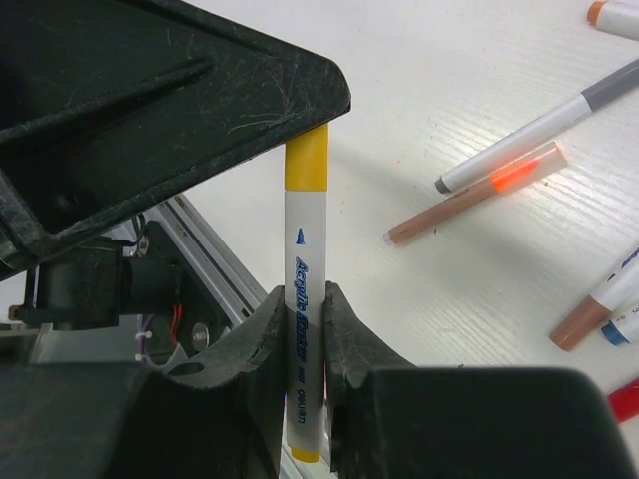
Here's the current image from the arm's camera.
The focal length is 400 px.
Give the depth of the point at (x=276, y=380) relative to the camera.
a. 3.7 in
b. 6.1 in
a

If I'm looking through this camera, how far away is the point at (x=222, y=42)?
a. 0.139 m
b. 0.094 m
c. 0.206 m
b

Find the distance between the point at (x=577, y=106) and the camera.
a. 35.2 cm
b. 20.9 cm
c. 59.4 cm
b

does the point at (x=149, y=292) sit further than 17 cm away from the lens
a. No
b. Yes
b

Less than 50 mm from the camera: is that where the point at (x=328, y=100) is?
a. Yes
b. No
b

